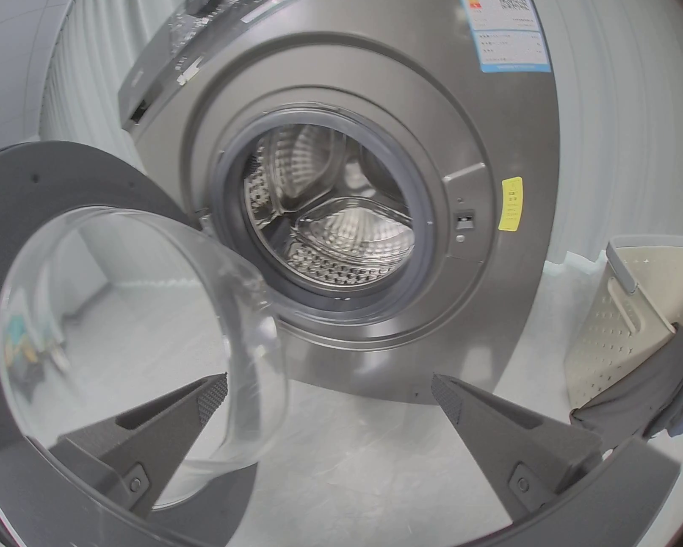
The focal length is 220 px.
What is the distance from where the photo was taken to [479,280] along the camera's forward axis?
0.800 feet

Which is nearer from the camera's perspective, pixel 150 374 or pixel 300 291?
pixel 300 291

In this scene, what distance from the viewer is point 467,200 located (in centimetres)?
19.9

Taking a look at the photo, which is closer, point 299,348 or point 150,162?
point 150,162

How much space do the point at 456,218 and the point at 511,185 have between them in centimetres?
6.5

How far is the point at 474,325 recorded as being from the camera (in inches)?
11.18

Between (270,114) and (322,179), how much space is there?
33.9 cm

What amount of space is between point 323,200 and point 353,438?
1.991ft

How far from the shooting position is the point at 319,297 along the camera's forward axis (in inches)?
16.14

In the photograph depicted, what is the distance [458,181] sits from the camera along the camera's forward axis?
19.3 cm

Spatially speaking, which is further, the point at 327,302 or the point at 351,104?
the point at 327,302

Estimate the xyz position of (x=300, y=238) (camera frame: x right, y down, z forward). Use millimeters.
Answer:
(-121, -103, 641)

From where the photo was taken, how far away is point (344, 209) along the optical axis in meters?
0.563

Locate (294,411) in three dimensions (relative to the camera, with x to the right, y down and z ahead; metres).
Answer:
(-0.127, 0.389, 0.550)

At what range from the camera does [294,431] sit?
0.498m

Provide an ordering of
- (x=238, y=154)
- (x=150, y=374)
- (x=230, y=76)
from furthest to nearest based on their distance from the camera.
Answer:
1. (x=150, y=374)
2. (x=238, y=154)
3. (x=230, y=76)

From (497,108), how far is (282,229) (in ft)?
1.853

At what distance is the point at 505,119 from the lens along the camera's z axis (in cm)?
14.0

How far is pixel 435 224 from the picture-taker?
22.7 cm

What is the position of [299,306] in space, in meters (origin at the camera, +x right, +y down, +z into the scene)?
(-0.075, 0.060, 0.389)

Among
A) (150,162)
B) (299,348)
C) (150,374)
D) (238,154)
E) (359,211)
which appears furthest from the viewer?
(150,374)

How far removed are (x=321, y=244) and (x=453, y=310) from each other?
404 mm

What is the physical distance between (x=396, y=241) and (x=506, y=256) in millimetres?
340
